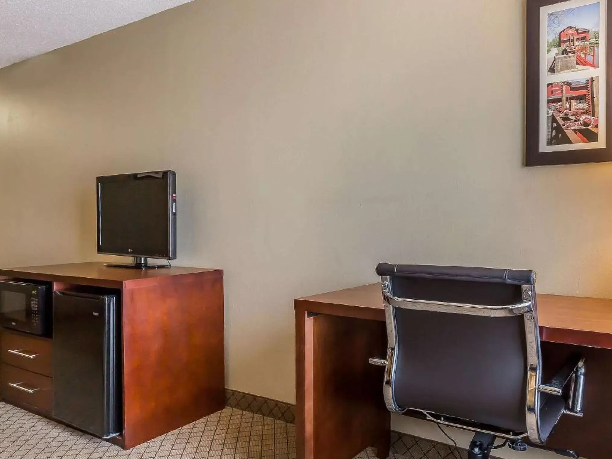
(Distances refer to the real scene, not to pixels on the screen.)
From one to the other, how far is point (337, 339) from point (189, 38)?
2096mm

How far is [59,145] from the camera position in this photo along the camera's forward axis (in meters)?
3.93

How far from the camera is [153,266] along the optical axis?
3.05 metres

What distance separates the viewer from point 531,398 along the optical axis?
1.19 meters

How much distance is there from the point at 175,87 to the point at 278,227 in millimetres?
1172

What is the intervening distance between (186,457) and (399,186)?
1.53 metres

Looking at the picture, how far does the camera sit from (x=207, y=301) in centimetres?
275

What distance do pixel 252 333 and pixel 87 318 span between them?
81 centimetres

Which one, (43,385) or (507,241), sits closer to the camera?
(507,241)

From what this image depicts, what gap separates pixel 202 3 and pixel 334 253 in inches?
66.5

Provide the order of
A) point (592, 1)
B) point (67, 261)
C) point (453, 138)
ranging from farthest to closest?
point (67, 261) > point (453, 138) > point (592, 1)

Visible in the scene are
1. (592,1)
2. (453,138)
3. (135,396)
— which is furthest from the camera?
(135,396)

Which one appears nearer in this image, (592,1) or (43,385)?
(592,1)

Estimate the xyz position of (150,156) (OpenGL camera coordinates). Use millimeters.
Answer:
(-965, 453, -3255)

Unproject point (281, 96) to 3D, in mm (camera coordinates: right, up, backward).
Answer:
(-116, 679, -2601)

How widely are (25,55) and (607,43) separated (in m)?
4.10

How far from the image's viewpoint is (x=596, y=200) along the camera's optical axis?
65.9 inches

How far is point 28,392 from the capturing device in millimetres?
2829

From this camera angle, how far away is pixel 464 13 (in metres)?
1.98

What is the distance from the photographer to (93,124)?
365 cm

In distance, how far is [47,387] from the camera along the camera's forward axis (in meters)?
2.72

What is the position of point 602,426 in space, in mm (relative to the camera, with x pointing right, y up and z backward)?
(1023, -680, -1586)

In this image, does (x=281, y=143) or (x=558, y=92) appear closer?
(x=558, y=92)
